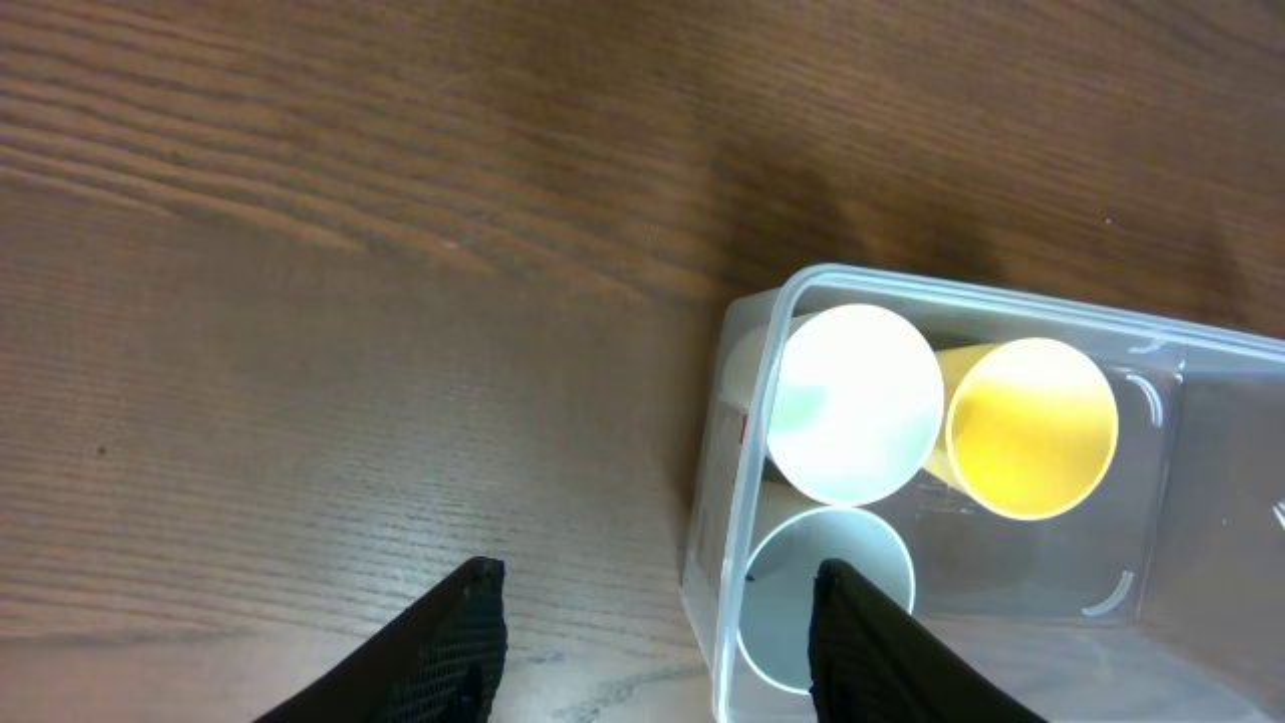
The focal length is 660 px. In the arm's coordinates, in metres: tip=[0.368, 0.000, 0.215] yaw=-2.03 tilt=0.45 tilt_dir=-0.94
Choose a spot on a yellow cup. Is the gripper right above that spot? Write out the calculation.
Yellow cup: at (1024, 450)
Where the gripper would land: (544, 406)
Offset right in the picture ≈ 0.212 m
Offset up in the picture ≈ -0.017 m
Picture right, in the arm's axes = (cos(yaw), sin(yaw)) = (cos(-2.03), sin(-2.03)) = (-0.443, -0.896)
Picture up, in the arm's axes = (-sin(yaw), cos(yaw)) = (0.896, -0.443)
Move = offset right * picture right + offset up * picture up = 0.212 * (-0.443, -0.896) + (-0.017) * (0.896, -0.443) = (-0.109, -0.182) m
Target = tip + move = (0.368, 0.000) + (-0.109, -0.182) = (0.259, -0.182) m
Distance to move = sqrt((-0.109)^2 + (-0.182)^2) = 0.212 m
Lined up (within 0.02 m)? 0.212 >= 0.02, so no
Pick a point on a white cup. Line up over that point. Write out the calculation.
White cup: at (858, 404)
Where the gripper would land: (544, 406)
Offset right in the picture ≈ 0.120 m
Offset up in the picture ≈ 0.008 m
Picture right, in the arm's axes = (cos(yaw), sin(yaw)) = (cos(-2.03), sin(-2.03)) = (-0.443, -0.896)
Picture up, in the arm's axes = (-sin(yaw), cos(yaw)) = (0.896, -0.443)
Move = offset right * picture right + offset up * picture up = 0.120 * (-0.443, -0.896) + 0.008 * (0.896, -0.443) = (-0.046, -0.111) m
Target = tip + move = (0.368, 0.000) + (-0.046, -0.111) = (0.322, -0.111) m
Distance to move = sqrt((-0.046)^2 + (-0.111)^2) = 0.120 m
Lined up before the move (within 0.02 m)? 0.120 >= 0.02, so no
